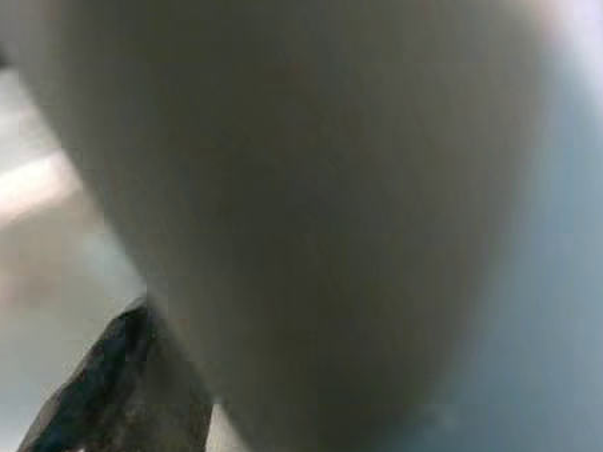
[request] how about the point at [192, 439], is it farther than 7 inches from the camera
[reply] No
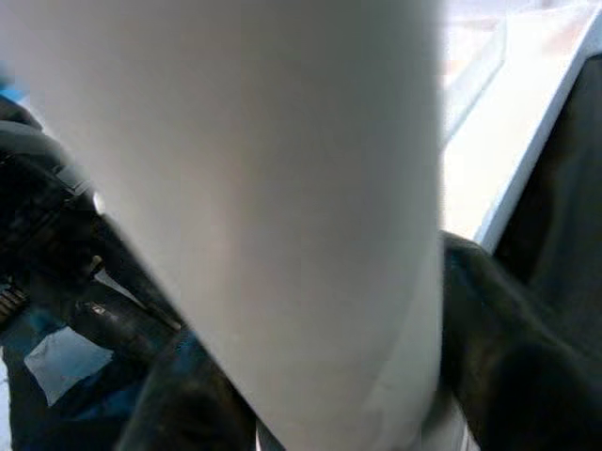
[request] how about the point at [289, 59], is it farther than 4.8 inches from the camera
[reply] No
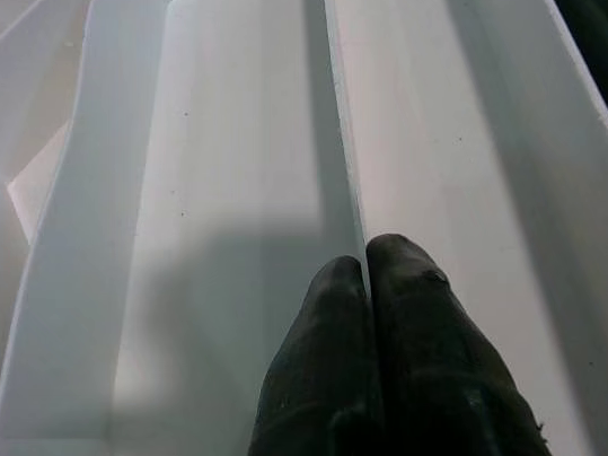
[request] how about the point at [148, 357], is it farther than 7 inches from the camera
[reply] No
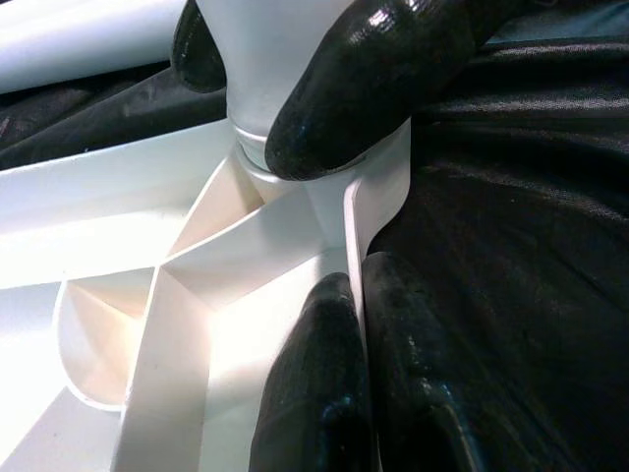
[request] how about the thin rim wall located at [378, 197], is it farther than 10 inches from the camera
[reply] No
